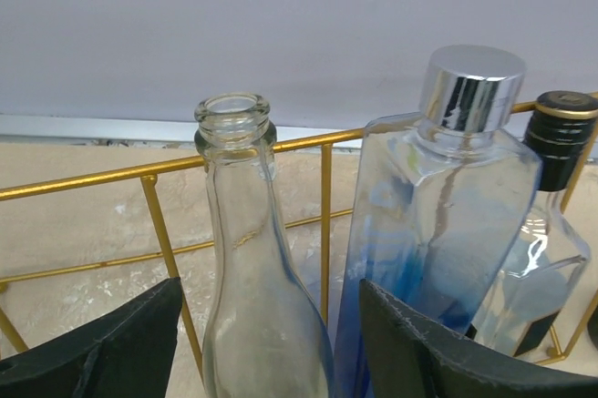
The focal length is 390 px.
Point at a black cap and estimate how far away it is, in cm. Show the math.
Pixel: (567, 109)
Edge pixels: (539, 188), (574, 92)
Size in the image = sqrt((574 - 539)^2 + (188 - 92)^2) = 102 px
Real size: about 5.1 cm
Distance from the camera = focal length * real size / size in the image = 390 * 5.1 / 102 = 19.5 cm
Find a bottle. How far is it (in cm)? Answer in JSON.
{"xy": [449, 173], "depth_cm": 15.3}
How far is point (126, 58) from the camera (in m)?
0.333
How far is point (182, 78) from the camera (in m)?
0.354
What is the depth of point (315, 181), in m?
0.403
